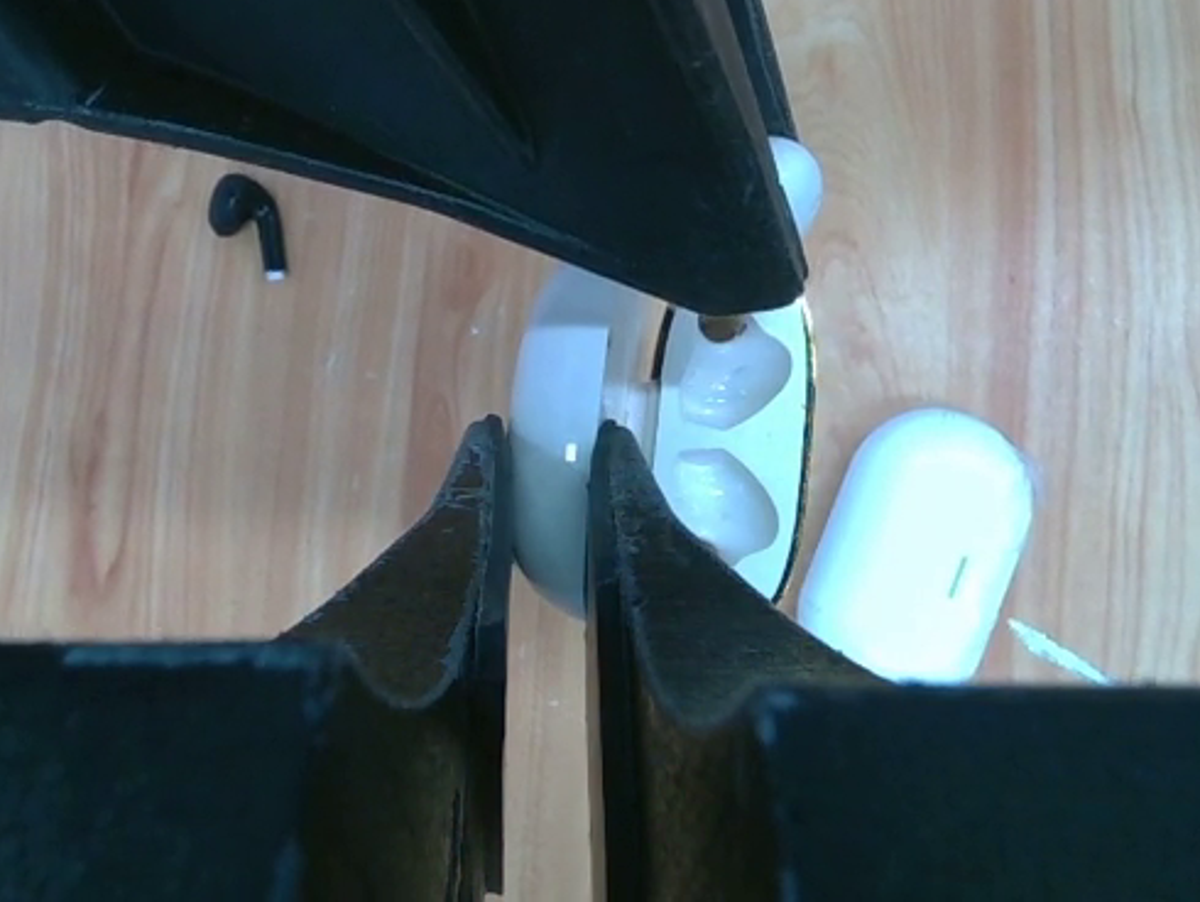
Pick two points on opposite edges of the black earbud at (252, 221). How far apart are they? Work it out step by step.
Physical size ~ 2.4 cm
Opposite edges: (216, 189), (284, 249)
Size in the image = sqrt((284 - 216)**2 + (249 - 189)**2) = 91 px
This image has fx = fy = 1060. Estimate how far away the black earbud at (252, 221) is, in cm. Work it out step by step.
Distance = focal length * physical size / size in the image = 1060 * 2.4 / 91 = 28.0 cm
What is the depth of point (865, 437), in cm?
24.1
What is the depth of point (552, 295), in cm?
14.5
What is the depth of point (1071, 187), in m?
0.25
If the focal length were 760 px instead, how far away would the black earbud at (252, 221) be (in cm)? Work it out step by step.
Distance = focal length * physical size / size in the image = 760 * 2.4 / 91 = 20.0 cm
